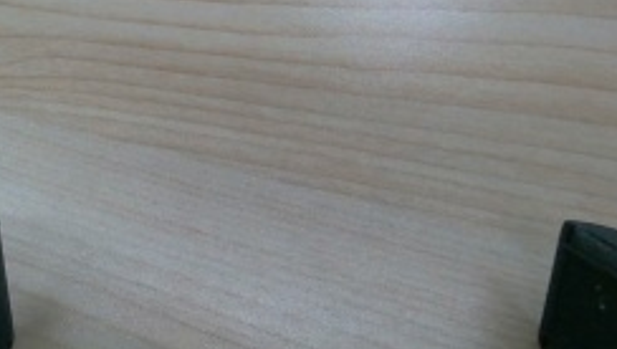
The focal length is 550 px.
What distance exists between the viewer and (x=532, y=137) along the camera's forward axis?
0.12m

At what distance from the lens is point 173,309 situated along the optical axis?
0.313 ft

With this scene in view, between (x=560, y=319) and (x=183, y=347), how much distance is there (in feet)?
0.20

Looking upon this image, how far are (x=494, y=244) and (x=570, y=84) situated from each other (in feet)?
0.15

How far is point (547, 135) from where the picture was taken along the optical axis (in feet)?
0.41

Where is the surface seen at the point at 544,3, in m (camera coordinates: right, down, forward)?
(0.056, -0.041, 0.145)

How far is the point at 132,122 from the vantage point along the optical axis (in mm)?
114

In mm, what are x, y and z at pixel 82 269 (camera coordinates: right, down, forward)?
(-42, 18, 97)

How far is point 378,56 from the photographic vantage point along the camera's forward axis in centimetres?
13.1

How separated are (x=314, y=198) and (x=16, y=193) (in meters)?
0.06

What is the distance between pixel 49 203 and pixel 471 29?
103 mm

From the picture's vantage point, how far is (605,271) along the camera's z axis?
0.251ft

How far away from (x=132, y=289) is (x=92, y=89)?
1.85 inches

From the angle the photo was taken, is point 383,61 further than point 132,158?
Yes

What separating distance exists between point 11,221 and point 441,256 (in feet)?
0.27

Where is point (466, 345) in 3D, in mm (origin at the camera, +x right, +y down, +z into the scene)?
(27, 30, 100)

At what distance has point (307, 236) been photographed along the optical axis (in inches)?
4.18

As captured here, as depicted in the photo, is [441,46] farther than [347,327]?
Yes

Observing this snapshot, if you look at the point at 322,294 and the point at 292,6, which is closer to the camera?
the point at 322,294

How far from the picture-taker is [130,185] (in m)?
0.11

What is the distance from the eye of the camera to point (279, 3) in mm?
135
